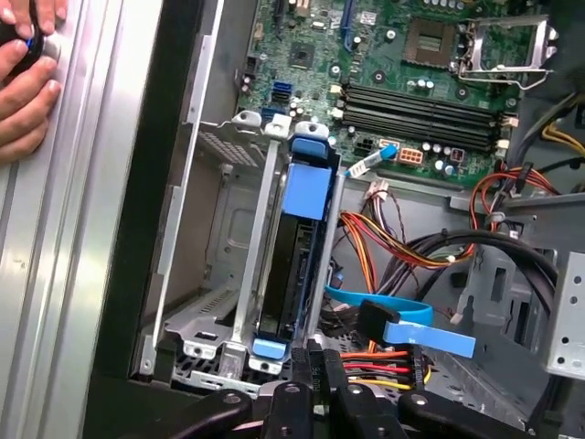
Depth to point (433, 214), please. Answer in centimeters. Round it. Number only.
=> 33
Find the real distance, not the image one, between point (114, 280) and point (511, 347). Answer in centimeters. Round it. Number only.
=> 27
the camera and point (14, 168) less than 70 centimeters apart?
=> Yep
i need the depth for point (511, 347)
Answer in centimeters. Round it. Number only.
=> 26
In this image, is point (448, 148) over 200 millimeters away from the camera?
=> Yep
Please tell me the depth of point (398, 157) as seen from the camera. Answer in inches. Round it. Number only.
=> 12
